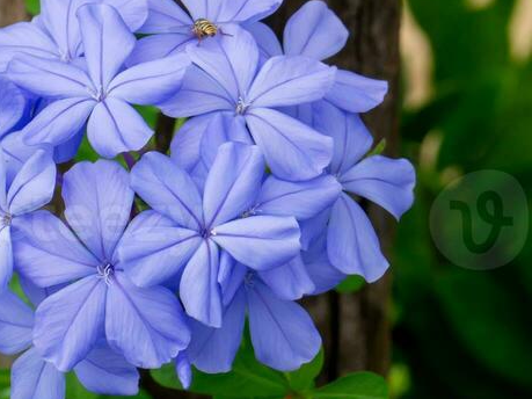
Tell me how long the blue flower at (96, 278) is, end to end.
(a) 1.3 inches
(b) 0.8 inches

a

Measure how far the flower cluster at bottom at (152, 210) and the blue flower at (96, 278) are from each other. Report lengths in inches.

0.6 inches

